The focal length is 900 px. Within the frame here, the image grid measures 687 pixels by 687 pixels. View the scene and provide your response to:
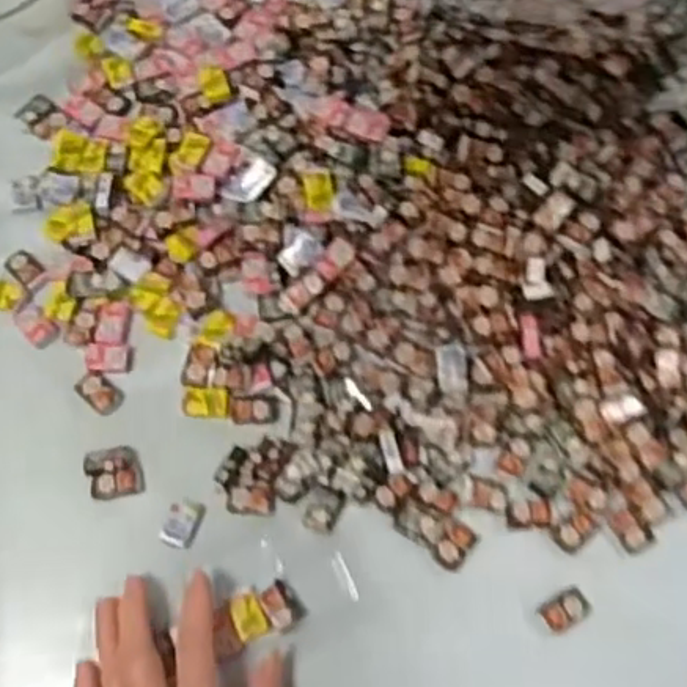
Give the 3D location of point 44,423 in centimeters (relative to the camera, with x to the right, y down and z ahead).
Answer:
(-17.9, 4.8, 53.7)

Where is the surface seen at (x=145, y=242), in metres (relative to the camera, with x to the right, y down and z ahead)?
(-0.127, -0.065, 0.573)

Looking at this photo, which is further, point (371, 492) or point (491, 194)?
point (491, 194)

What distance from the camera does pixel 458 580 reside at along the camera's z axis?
1.667 feet

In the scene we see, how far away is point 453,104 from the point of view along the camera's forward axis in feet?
1.901

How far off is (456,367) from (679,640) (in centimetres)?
19.4

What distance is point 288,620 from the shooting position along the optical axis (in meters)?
0.503

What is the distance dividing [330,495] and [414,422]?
6.5 centimetres

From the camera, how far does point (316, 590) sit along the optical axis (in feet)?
1.666

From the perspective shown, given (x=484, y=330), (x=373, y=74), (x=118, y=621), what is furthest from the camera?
(x=373, y=74)

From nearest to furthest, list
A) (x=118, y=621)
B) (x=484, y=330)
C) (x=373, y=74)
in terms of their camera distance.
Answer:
(x=118, y=621), (x=484, y=330), (x=373, y=74)

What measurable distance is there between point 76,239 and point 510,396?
29.0cm

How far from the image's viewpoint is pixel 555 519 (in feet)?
1.706

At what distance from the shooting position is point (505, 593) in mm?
505

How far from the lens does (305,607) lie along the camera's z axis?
1.657 ft

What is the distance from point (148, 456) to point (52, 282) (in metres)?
0.131

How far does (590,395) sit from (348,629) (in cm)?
19.4

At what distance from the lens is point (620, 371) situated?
20.99 inches

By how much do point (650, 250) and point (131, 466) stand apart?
1.111ft

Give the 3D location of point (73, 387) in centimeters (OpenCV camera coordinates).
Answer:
(-16.4, 2.7, 54.4)

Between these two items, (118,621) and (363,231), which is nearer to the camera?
(118,621)

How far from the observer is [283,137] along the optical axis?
59.7cm

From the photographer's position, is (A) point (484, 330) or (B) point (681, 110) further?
(B) point (681, 110)
